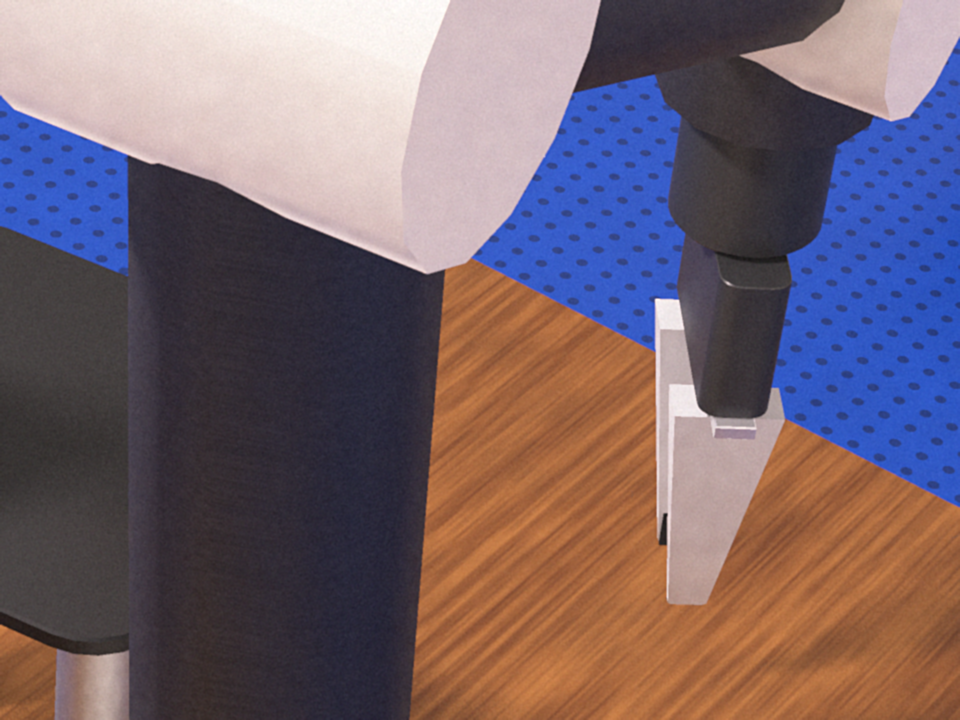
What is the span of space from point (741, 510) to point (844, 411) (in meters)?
1.62

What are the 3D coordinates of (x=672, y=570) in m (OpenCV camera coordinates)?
(0.077, 0.085, 1.366)

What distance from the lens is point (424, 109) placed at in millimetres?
767

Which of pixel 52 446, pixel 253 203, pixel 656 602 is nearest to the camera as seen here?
pixel 253 203

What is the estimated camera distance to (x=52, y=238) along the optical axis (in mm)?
3022

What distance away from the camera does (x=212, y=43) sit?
778 mm

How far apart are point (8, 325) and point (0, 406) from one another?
0.05 metres

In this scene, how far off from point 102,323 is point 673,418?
0.22m

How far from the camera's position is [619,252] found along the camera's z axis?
3.09 metres

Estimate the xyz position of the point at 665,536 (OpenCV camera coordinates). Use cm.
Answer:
(7.7, 7.3, 140.8)

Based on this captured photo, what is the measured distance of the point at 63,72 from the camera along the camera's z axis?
2.641 ft

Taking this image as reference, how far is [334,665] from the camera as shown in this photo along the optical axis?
0.93 meters

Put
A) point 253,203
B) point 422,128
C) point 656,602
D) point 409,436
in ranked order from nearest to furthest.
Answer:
1. point 422,128
2. point 253,203
3. point 409,436
4. point 656,602

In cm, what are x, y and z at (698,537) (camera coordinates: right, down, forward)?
(8.7, 7.1, 135.2)

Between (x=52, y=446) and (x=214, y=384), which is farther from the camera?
(x=52, y=446)

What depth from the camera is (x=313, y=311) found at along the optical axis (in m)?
0.84

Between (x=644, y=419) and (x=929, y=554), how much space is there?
15.2cm

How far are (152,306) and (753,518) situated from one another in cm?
73.4

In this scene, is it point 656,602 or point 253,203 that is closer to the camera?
point 253,203

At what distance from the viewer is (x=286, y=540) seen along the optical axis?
89.5 cm

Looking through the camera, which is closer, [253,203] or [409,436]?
[253,203]

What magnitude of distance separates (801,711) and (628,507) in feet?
0.47

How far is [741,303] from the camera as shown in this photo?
49.43 inches
